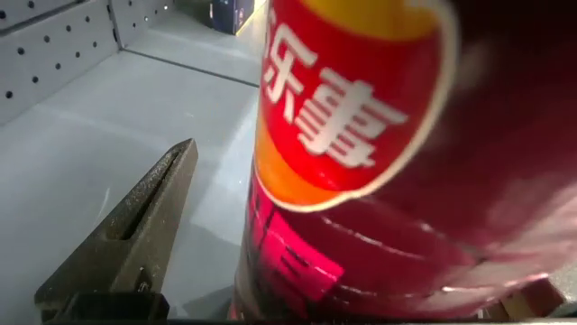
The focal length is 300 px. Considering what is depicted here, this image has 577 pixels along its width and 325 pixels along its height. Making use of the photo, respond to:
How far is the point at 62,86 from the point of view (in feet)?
0.851

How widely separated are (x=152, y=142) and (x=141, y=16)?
20.1 cm

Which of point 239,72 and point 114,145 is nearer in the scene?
point 114,145

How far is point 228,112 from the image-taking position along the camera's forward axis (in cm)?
28.6

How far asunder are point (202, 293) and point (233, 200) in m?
0.068

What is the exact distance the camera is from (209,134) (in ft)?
0.847

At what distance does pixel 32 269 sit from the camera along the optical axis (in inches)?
6.13

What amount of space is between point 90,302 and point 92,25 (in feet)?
1.012

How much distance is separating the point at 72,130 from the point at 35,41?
0.075 m

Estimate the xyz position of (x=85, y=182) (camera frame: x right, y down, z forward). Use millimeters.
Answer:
(-140, 12, 199)

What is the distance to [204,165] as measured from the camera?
231 mm

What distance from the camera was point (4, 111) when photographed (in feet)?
0.710

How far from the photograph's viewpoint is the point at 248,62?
0.360m

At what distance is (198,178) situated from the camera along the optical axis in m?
0.222

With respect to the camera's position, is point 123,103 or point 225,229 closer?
point 225,229

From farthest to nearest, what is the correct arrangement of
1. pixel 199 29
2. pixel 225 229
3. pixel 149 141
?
1. pixel 199 29
2. pixel 149 141
3. pixel 225 229

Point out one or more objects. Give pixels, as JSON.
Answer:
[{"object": "can", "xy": [379, 181]}]

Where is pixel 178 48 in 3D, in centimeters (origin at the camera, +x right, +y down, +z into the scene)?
(-13.3, -13.9, 34.8)
